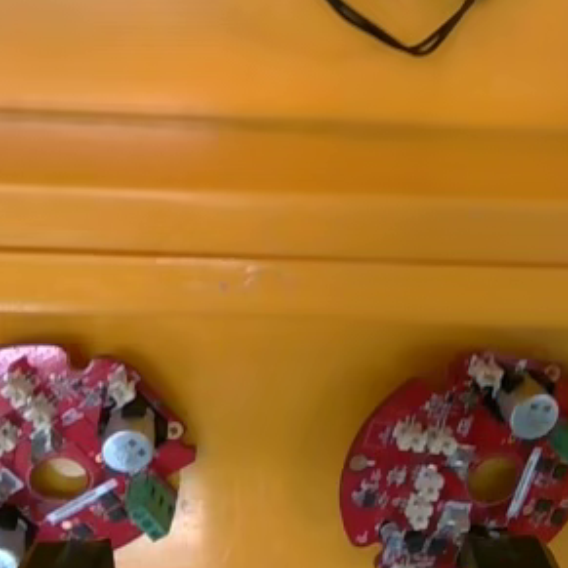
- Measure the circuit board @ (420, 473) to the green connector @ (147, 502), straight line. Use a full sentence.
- The actual distance between the circuit board @ (420, 473) and the green connector @ (147, 502) is close to 0.090 m.
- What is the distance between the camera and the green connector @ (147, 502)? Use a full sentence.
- The green connector @ (147, 502) has a depth from the camera of 0.250 m.
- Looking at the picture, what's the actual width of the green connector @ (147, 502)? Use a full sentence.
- The green connector @ (147, 502) measures 0.016 m across.
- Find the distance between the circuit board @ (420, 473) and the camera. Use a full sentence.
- The estimated depth of the circuit board @ (420, 473) from the camera is 0.252 m.
